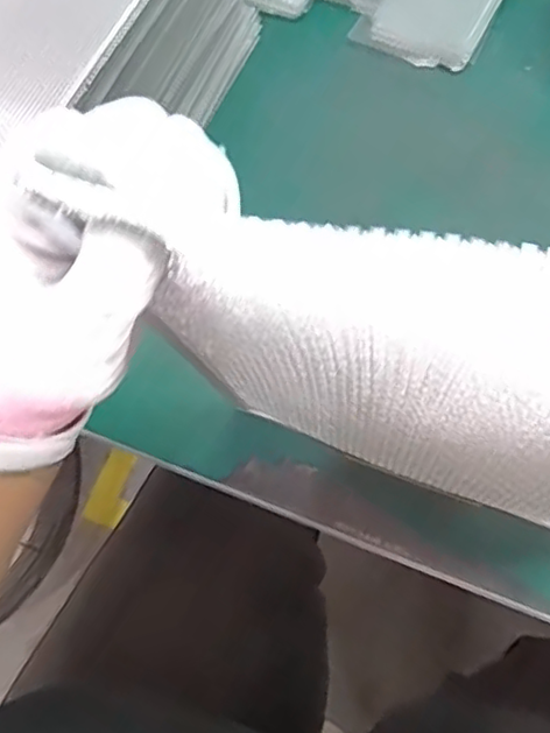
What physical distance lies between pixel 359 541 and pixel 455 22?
44.8 centimetres

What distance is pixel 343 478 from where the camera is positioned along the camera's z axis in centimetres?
47.9

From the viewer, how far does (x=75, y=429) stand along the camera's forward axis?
30.1 centimetres

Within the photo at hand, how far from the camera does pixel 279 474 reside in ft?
1.589

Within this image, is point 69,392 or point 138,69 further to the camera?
point 138,69

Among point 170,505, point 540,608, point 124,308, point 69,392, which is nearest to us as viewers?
point 124,308

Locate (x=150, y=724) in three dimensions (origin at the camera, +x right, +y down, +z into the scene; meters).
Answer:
(-0.056, 0.162, 0.346)

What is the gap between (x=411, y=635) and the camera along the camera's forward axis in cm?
109.1

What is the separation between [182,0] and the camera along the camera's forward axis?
0.511 meters

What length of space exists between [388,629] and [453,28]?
85.5cm

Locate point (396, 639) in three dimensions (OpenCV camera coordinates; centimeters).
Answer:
(18.3, 40.4, 109.3)

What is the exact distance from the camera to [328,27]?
63.1cm

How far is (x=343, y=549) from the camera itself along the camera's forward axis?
43.58 inches

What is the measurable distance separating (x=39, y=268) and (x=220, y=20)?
44.8 cm

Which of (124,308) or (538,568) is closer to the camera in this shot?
(124,308)

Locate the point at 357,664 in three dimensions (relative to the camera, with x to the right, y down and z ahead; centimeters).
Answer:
(12.5, 44.2, 110.2)

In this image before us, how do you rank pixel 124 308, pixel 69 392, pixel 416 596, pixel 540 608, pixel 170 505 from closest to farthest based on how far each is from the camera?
1. pixel 124 308
2. pixel 69 392
3. pixel 540 608
4. pixel 170 505
5. pixel 416 596

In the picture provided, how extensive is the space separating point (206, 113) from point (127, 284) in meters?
0.443

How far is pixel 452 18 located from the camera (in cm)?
59.7

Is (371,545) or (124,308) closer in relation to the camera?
(124,308)

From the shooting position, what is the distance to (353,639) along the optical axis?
110.6 cm

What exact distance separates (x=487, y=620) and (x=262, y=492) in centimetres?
72.2

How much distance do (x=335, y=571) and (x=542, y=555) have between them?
0.684 m
